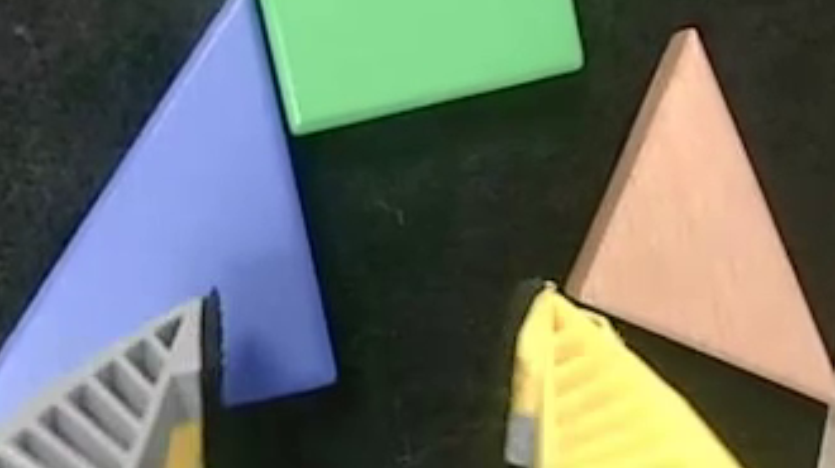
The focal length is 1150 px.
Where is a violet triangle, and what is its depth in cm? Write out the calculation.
Location: (188, 251)
Edge pixels: (85, 218), (336, 380)
Size in the image = √((336 − 85)² + (380 − 218)²) = 299 px
Real size ≈ 3.4 cm
Depth = focal length × real size ÷ size in the image = 1150 × 3.4 ÷ 299 = 13.1 cm
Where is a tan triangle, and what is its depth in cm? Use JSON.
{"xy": [697, 239], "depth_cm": 13.5}
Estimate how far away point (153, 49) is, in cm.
14.1
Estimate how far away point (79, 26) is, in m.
0.140
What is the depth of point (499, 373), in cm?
14.2
